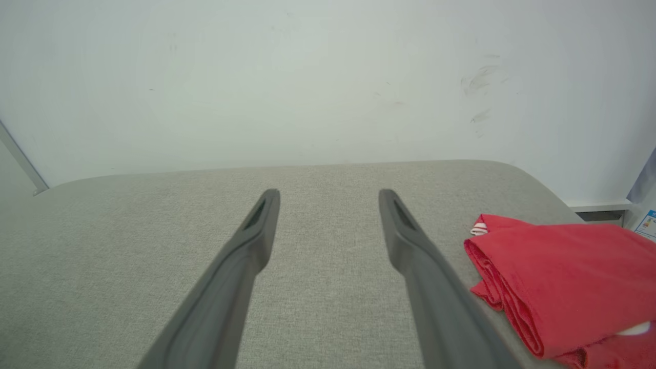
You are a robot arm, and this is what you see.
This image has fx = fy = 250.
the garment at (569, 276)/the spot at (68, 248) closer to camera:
garment at (569, 276)
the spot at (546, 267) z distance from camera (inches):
9
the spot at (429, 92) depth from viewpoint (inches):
24
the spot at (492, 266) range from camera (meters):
0.25
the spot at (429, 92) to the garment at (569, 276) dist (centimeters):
50
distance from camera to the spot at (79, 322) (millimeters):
256
